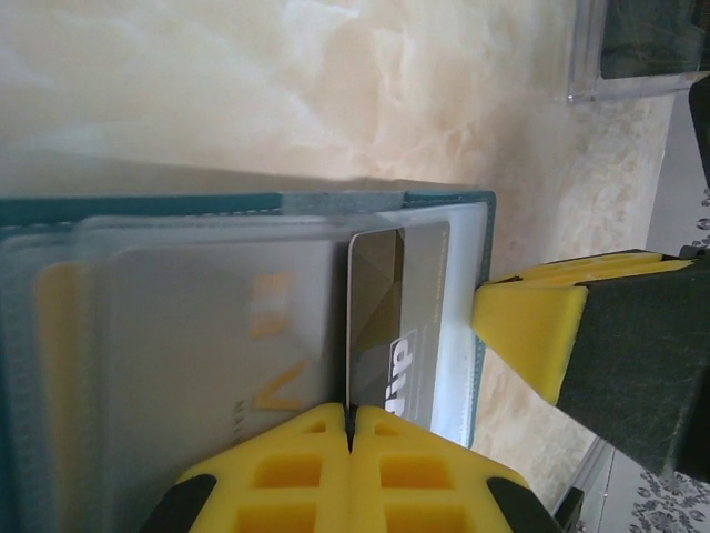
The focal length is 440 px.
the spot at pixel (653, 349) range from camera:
11.4 centimeters.
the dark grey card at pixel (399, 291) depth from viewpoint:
10.7 centimeters.
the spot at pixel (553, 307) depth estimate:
12.3 centimeters.
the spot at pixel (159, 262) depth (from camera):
6.4 centimeters.
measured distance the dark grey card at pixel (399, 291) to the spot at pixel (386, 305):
0.7 centimeters.
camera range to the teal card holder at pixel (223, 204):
7.7 centimeters.
